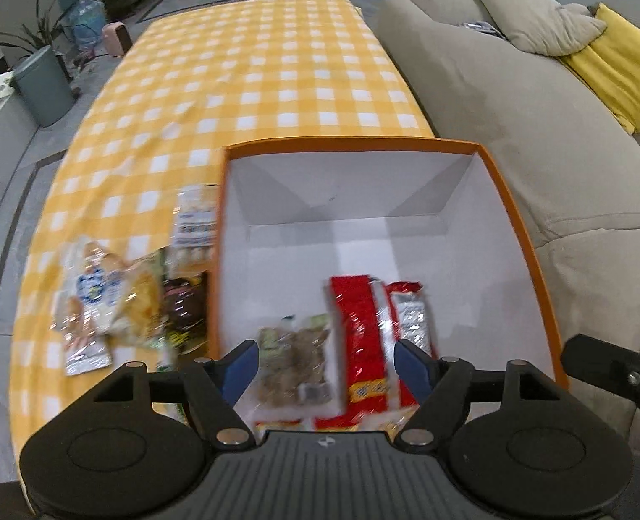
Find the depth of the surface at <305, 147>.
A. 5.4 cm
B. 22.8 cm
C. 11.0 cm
B.
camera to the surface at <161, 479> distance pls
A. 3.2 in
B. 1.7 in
B.
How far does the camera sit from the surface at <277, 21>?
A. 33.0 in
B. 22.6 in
B.
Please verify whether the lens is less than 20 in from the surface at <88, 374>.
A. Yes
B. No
A.
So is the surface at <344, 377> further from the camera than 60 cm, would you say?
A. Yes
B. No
B.
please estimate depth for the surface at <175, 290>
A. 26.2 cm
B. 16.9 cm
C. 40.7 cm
A.
